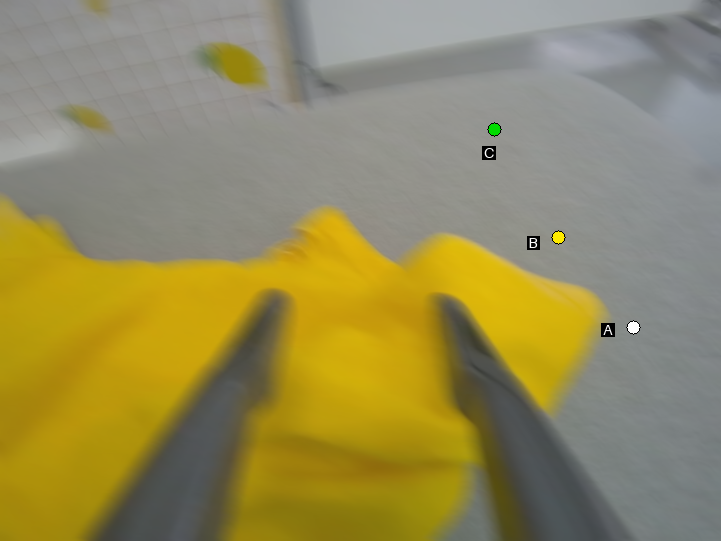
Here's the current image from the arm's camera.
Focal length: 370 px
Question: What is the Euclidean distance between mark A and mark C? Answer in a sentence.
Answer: The segment joining mark A and mark C has a length of 7.1 inches.

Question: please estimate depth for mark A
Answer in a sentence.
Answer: The camera sees mark A at a depth of 7.6 inches.

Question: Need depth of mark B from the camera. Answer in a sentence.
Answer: The range from the camera to mark B is 9.0 inches.

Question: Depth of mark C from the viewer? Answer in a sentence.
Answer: The distance between the lens and mark C is 11.7 inches.

